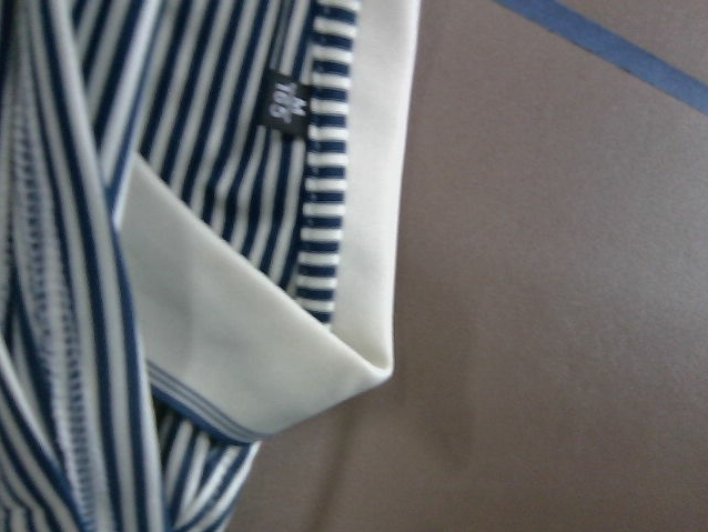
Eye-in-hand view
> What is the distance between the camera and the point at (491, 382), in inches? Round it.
7
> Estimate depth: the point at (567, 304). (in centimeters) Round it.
18
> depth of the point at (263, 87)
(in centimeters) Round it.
13
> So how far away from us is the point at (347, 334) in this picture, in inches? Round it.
6
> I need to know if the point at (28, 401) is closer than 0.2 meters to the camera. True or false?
true
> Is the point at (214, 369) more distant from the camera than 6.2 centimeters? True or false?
true
